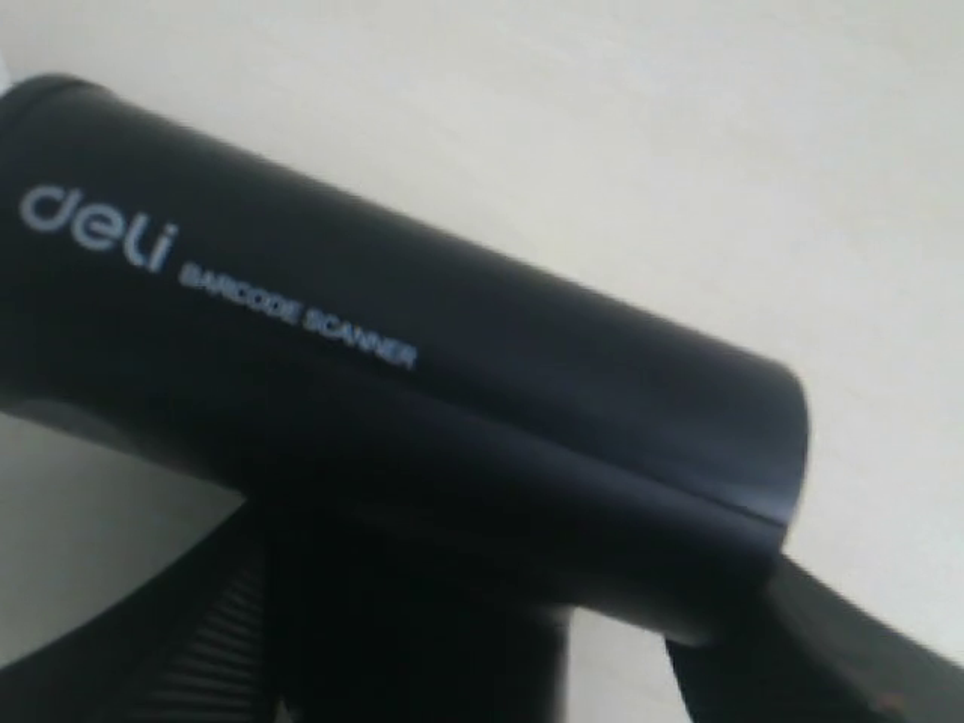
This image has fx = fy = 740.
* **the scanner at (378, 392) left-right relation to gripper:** left
